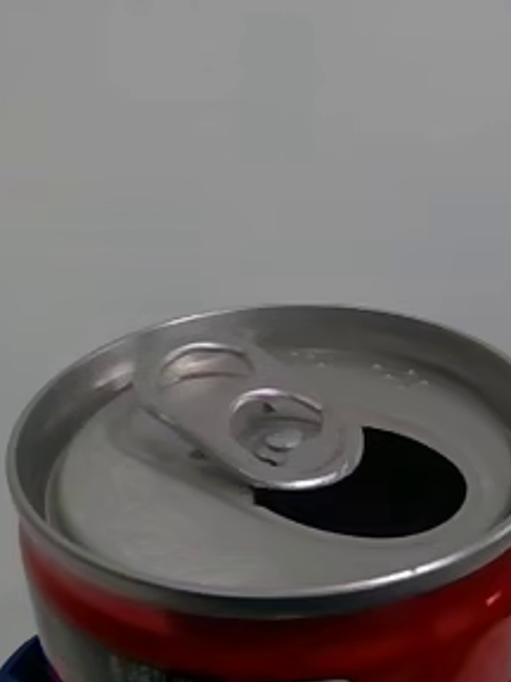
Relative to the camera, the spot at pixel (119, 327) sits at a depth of 393 mm.
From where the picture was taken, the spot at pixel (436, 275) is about 428 mm away.
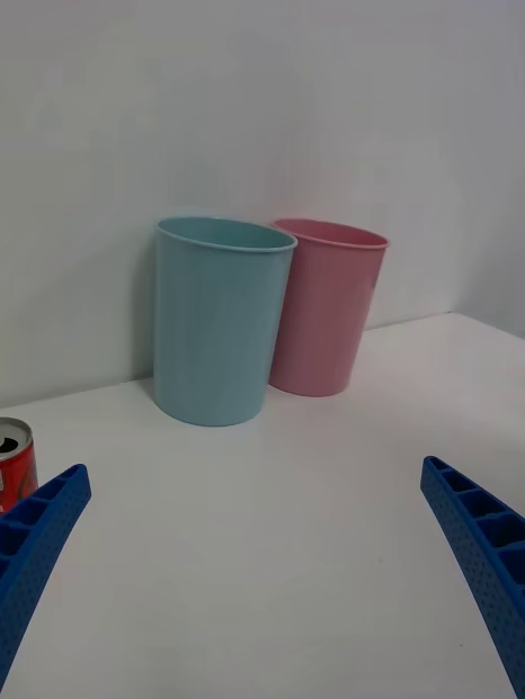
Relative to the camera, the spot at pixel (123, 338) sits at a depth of 578 mm.
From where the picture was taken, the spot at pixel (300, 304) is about 582 mm away.
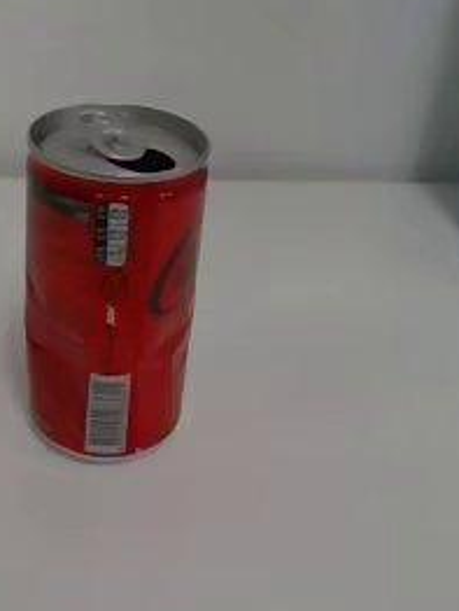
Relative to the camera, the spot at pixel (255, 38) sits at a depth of 471 mm.
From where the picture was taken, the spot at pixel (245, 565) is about 259 mm away.
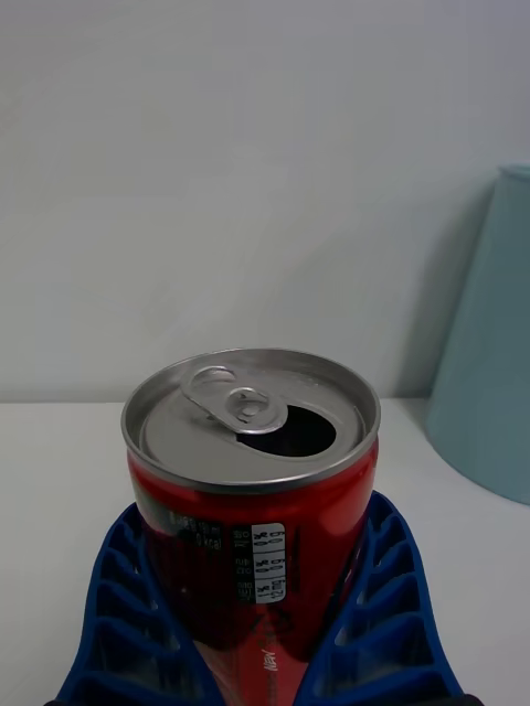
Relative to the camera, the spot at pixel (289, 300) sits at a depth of 379 mm.
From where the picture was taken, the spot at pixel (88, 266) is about 345 mm away.
